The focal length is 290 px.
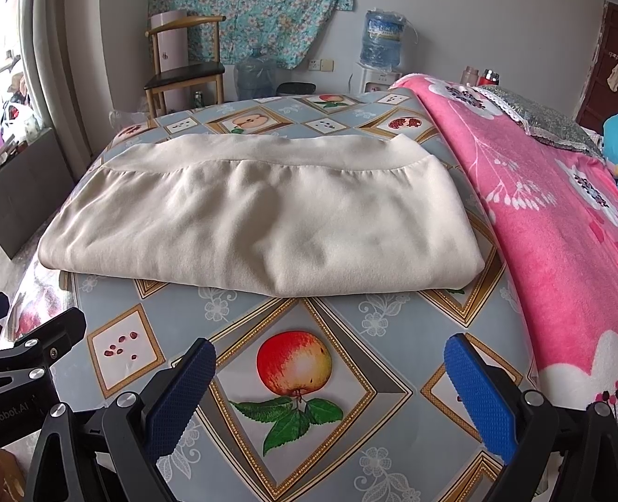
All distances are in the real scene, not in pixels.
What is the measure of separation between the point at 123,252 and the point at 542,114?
3.260 ft

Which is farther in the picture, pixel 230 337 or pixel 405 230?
pixel 405 230

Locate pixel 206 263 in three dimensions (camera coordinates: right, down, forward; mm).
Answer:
(-86, 10, 231)

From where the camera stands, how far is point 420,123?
450 millimetres

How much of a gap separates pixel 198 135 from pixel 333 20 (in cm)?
184.2

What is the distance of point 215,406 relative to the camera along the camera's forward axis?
0.550 feet

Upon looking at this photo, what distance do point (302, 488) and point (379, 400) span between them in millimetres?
82

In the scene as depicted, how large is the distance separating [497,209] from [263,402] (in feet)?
1.14

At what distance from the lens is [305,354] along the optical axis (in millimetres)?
199

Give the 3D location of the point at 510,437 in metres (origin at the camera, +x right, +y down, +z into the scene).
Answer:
(0.053, 0.050, 0.050)

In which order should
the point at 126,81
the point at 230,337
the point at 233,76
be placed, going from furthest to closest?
the point at 233,76 → the point at 126,81 → the point at 230,337

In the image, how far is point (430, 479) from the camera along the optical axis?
13.2 cm

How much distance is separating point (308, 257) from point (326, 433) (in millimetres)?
139

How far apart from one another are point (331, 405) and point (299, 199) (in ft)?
0.65

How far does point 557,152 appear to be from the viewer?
0.52m

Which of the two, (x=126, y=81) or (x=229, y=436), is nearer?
(x=229, y=436)

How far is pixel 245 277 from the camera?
0.23 metres

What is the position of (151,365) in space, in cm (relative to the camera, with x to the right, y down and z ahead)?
(-12.0, 8.4, 17.9)

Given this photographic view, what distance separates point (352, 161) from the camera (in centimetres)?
34.3

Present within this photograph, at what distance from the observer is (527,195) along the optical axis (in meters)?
0.32

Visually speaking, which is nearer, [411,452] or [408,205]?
[411,452]

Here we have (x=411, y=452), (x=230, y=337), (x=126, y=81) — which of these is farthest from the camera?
(x=126, y=81)

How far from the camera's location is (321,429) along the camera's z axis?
16.1cm
